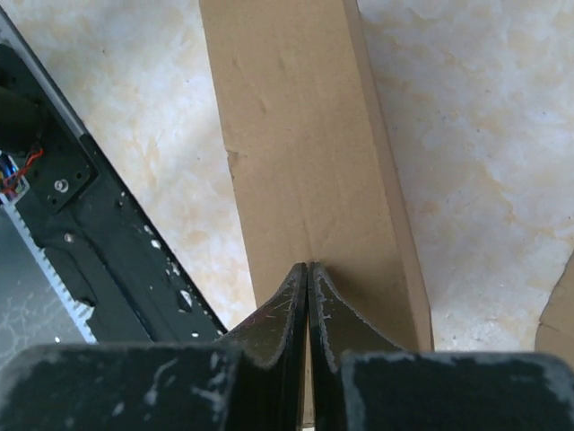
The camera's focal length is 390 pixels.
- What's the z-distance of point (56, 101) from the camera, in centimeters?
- Estimated at 43.7 cm.
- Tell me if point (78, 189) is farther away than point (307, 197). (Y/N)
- Y
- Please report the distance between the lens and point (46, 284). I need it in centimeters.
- It's roughly 42.6 cm from the lens.
